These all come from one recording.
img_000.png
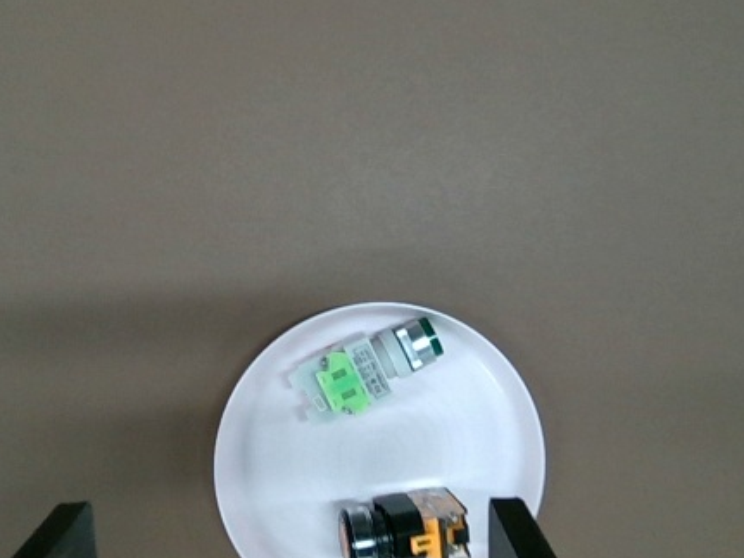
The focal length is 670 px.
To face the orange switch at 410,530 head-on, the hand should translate two inches to the right and four inches down.
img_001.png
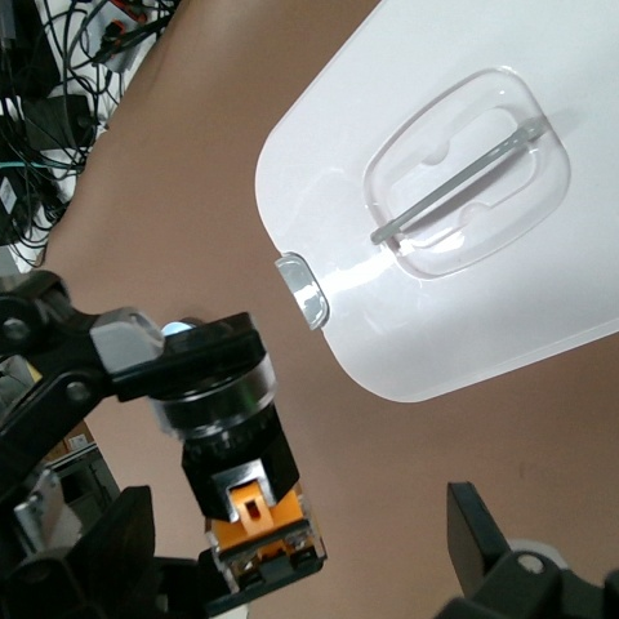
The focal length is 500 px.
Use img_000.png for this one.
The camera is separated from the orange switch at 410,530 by fourteen inches.
